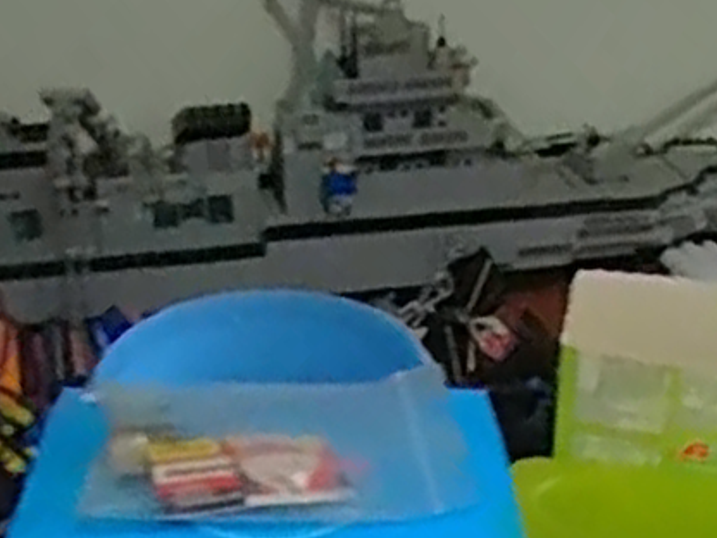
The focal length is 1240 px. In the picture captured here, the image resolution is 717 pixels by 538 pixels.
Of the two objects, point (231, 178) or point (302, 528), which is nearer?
point (302, 528)

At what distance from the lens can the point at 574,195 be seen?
0.813 m

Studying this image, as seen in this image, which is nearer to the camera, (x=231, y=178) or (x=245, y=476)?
(x=245, y=476)

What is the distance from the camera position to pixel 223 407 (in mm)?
356

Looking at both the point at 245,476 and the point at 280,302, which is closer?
the point at 245,476

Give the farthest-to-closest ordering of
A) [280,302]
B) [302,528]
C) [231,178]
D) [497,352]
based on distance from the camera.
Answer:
[231,178], [497,352], [280,302], [302,528]

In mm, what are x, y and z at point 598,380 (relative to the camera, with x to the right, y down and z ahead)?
(96, 45, 494)

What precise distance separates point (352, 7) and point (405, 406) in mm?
427

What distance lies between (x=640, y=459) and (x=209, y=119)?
1.183 feet

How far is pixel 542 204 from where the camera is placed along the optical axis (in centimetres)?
78.4

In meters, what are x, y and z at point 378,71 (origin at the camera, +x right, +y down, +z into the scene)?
(0.012, -0.119, 0.747)

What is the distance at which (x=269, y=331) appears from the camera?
1.721 feet

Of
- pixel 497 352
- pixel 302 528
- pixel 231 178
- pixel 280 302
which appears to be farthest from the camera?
pixel 231 178

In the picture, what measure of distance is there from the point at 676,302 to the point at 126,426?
27.5 centimetres

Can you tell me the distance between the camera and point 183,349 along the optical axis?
510 millimetres

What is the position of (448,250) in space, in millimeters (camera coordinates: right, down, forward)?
(57, -11, 775)

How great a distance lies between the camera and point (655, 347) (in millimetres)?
528

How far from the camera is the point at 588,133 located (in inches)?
31.76

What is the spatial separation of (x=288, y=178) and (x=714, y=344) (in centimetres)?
31.0

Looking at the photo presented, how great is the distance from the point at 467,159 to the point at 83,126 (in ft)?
0.799

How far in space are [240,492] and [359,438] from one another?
0.041 meters

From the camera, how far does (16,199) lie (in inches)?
29.40

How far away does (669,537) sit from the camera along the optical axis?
1.546 feet
